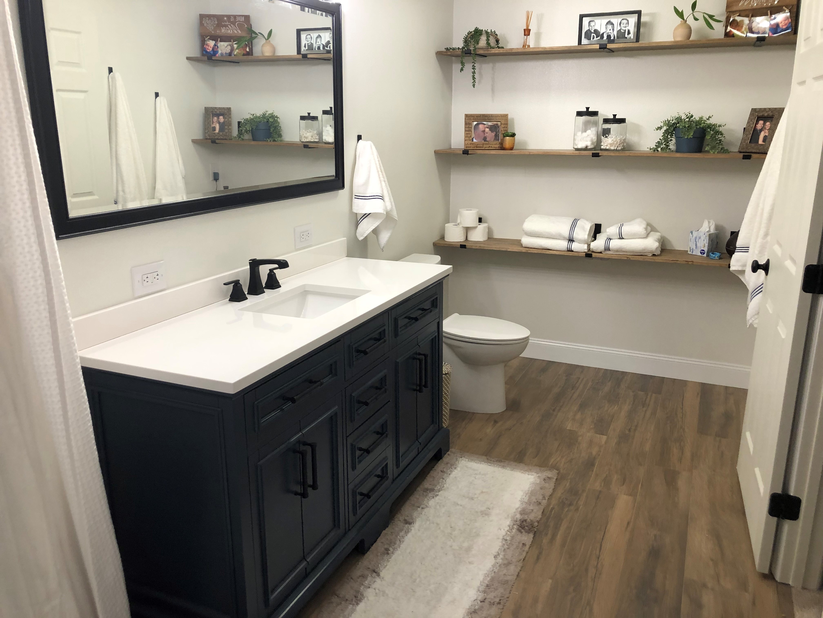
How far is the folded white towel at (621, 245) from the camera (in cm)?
364.1
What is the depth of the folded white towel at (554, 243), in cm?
384.4
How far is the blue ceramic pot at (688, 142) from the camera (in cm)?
341.2
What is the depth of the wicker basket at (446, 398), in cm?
315.6
